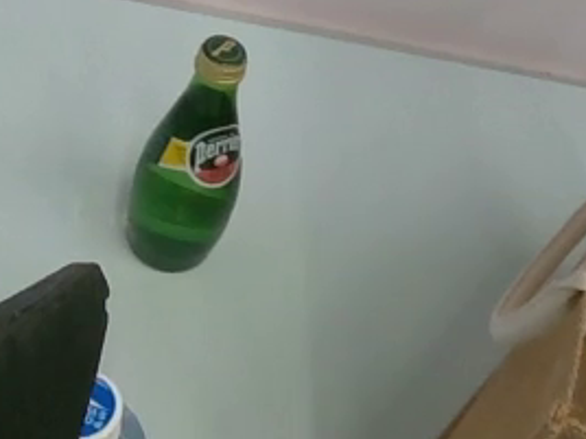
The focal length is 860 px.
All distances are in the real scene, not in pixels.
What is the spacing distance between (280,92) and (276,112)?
0.025m

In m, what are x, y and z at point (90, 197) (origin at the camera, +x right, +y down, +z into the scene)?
(-0.139, -0.016, 0.606)

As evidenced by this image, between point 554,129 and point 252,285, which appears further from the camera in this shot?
point 554,129

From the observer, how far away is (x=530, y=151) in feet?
2.501

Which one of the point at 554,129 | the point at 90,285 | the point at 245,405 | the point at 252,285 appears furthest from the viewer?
the point at 554,129

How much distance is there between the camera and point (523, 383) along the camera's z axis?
0.382 m

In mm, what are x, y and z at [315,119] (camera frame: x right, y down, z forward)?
(20, -84, 713)

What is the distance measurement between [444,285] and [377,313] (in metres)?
0.066

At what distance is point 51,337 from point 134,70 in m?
0.579

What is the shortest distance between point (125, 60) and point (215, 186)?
0.222 metres

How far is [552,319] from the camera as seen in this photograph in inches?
14.47

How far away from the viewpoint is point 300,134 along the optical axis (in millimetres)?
697

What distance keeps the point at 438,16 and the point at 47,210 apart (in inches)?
16.15

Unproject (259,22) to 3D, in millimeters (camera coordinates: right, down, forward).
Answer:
(-30, -177, 763)

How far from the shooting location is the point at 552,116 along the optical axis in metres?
0.799

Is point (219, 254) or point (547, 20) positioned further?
point (547, 20)

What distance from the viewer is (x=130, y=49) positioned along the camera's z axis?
69.7 centimetres

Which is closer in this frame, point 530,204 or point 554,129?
point 530,204

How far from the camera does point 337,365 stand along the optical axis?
583 millimetres

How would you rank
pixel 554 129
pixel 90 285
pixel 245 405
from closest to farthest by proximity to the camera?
pixel 90 285 → pixel 245 405 → pixel 554 129

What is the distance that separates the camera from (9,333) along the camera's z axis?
0.376 feet

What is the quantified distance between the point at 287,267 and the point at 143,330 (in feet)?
0.375

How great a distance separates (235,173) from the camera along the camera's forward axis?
525 mm
